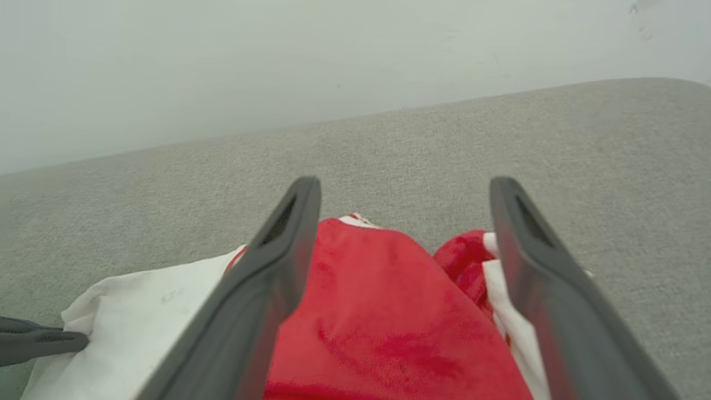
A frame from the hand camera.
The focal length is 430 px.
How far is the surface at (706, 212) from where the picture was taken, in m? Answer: 0.251 metres
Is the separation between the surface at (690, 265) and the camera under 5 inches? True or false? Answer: False
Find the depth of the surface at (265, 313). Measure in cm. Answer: 7.9 centimetres
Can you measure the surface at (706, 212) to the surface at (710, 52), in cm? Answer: 46.6 centimetres
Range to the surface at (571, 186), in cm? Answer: 29.2 centimetres
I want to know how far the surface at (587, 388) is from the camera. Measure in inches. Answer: 2.4 inches
